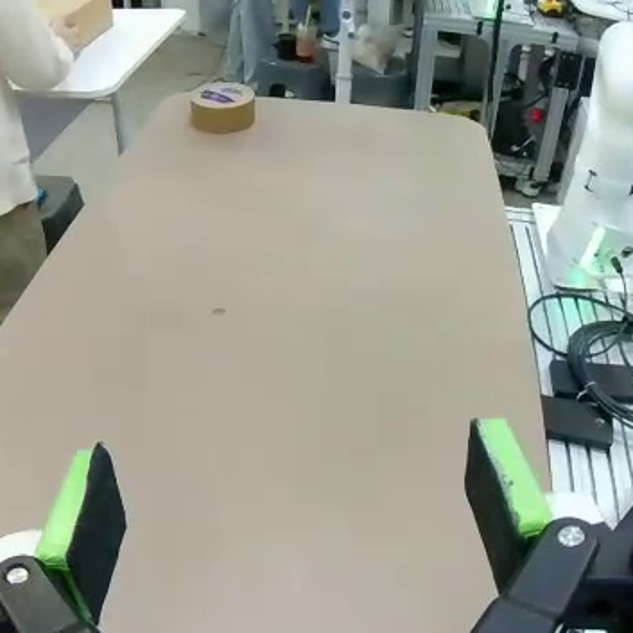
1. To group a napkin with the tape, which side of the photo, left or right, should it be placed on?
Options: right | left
left
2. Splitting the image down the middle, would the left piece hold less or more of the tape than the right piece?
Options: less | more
more
